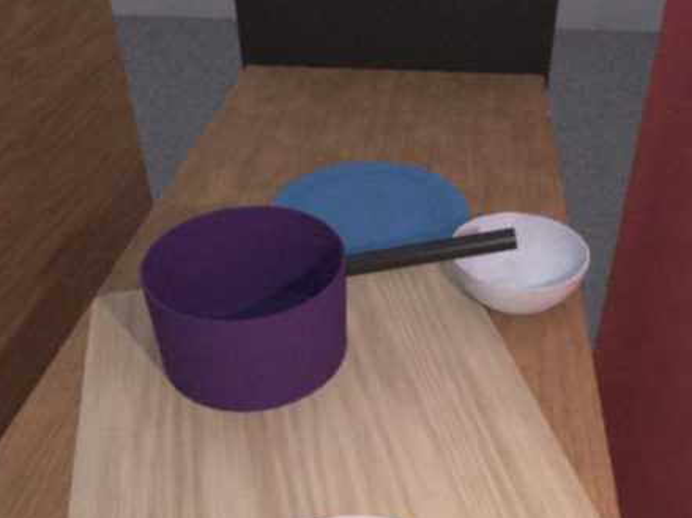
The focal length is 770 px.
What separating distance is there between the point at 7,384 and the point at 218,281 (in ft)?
1.73

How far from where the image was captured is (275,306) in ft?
2.88

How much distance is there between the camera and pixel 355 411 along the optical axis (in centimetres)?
74.5

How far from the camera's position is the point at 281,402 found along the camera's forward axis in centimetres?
75.0

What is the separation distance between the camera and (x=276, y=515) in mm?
650

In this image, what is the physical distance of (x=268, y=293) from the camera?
0.90 m

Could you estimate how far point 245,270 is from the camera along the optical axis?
2.908 ft

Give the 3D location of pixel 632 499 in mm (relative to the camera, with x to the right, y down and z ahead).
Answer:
(520, 437, 1363)

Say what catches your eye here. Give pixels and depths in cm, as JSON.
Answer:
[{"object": "pot", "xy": [260, 282], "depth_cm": 89.8}, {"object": "plate", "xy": [379, 203], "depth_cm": 105.6}, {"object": "bowl", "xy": [525, 266], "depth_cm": 91.3}]

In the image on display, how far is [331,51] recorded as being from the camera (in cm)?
146.4

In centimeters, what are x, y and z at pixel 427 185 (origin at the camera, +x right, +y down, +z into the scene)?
(11.5, -10.4, 107.8)

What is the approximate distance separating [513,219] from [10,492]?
0.60 meters

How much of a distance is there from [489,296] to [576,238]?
13.9 centimetres

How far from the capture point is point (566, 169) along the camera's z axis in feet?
8.78

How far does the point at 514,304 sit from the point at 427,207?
272 mm
